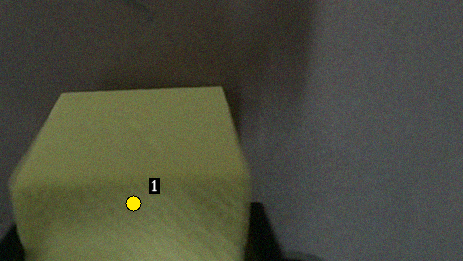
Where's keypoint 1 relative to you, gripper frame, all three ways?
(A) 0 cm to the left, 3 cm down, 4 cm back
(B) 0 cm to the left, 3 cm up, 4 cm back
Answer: (B) 0 cm to the left, 3 cm up, 4 cm back
